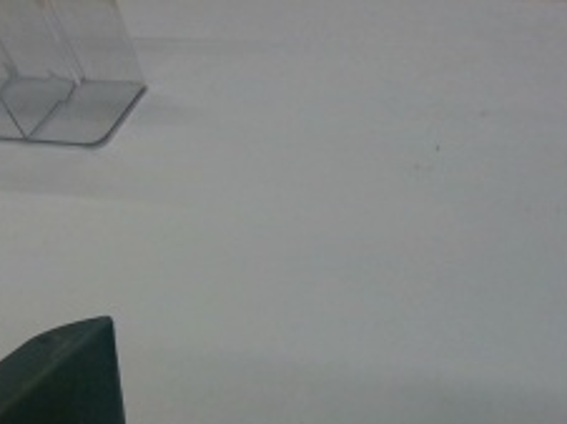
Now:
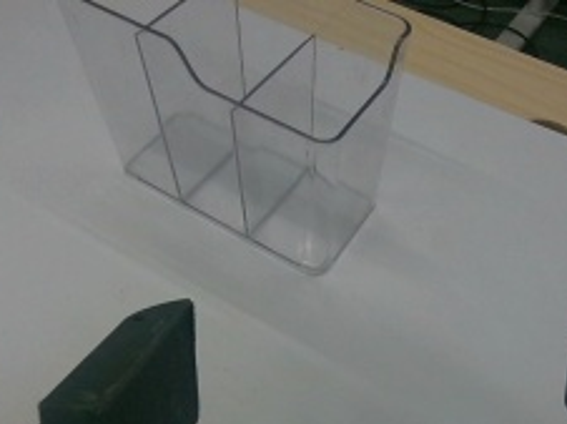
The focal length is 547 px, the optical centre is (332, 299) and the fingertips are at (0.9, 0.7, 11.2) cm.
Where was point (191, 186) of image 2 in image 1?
out of view
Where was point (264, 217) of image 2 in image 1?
[40, 122]
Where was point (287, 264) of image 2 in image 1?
[67, 148]
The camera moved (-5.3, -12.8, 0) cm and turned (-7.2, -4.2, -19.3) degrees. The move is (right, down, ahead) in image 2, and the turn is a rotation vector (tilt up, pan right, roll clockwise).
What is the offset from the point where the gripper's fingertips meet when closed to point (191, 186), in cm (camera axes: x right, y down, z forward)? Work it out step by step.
Match in image 1: out of view, so can't triangulate
Depth: about 26.4 cm
Right of the camera = (x - centre x) * depth / focal length = (191 - 332) * 26.4 / 547 = -6.8 cm
Down from the camera = (y - centre y) * depth / focal length = (186 - 299) * 26.4 / 547 = -5.5 cm
From the fingertips = (right, down, depth) - fingertips = (-6.8, -5.5, 26.4) - (0.9, 0.7, 11.2) = (-7.7, -6.2, 15.2) cm
Between the fingers? no
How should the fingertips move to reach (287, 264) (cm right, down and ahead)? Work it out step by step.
Match in image 1: (67, 148)
Lens distortion: small
With the camera's turn undone = (67, 148) rotated by (7.2, 4.2, 19.3) degrees = (179, 2)
Parallax in y = 2 - 264 = -262 px
Pixels from centre = 2 - 299 = -297 px
Depth = (focal length * move down - pixels from centre * move ahead) / parallax = (547 * (-12.8) - (-297) * 0) / (-262) = (-7001.6 - 0) / (-262) = -7001.6 / (-262) = 26.7 cm
Right of the camera = (x - centre x) * depth / focal length = (287 - 332) * 26.7 / 547 = -2.2 cm
Down from the camera = (y - centre y) * depth / focal length = (264 - 299) * 26.7 / 547 = -1.7 cm
From the fingertips = (right, down, depth) - fingertips = (-2.2, -1.7, 26.7) - (0.9, 0.7, 11.2) = (-3.1, -2.4, 15.5) cm
Between the fingers? no
